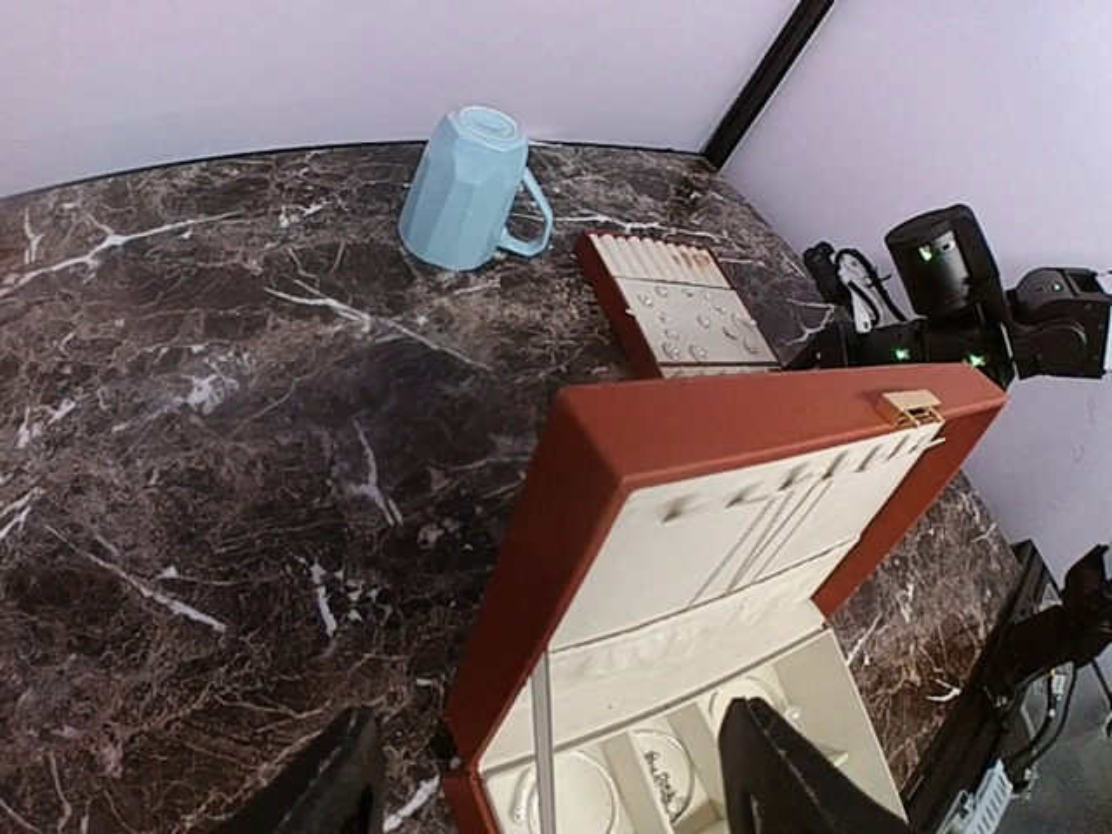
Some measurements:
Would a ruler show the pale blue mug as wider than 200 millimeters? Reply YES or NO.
NO
